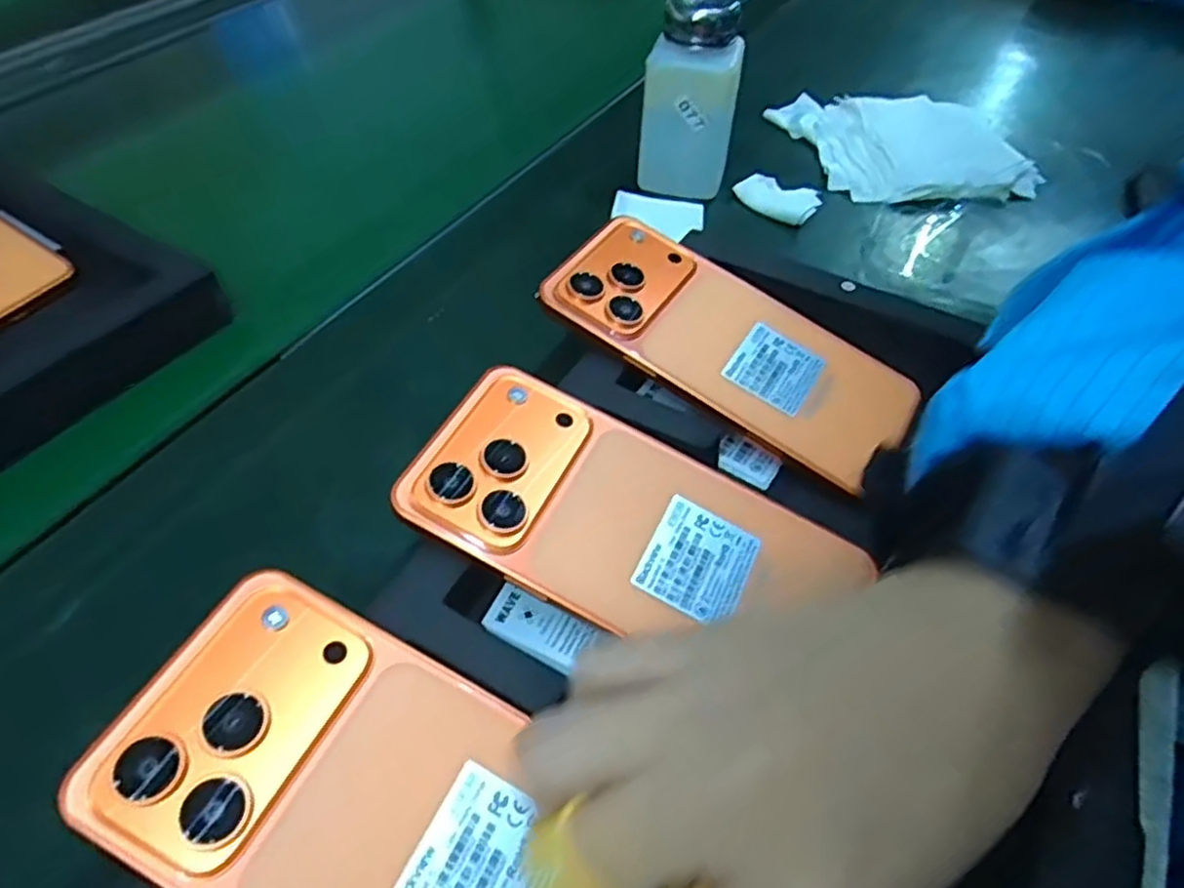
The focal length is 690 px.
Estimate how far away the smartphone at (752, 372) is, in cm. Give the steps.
Edges: (573, 255), (893, 446)
Actual span across the view ≈ 16.2 cm
Span in the image = √((893 - 573)² + (446 - 255)²) = 373 px
Depth = focal length × actual span / span in the image = 690 × 16.2 / 373 = 30.0 cm
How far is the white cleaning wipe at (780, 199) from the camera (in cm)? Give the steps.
Edges: (732, 187), (816, 211)
Actual span across the view ≈ 5.4 cm
Span in the image = √((816 - 732)² + (211 - 187)²) = 87 px
Depth = focal length × actual span / span in the image = 690 × 5.4 / 87 = 42.8 cm
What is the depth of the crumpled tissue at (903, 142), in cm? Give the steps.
Edges: (764, 113), (1042, 181)
Actual span across the view ≈ 19.6 cm
Span in the image = √((1042 - 764)² + (181 - 113)²) = 286 px
Depth = focal length × actual span / span in the image = 690 × 19.6 / 286 = 47.3 cm
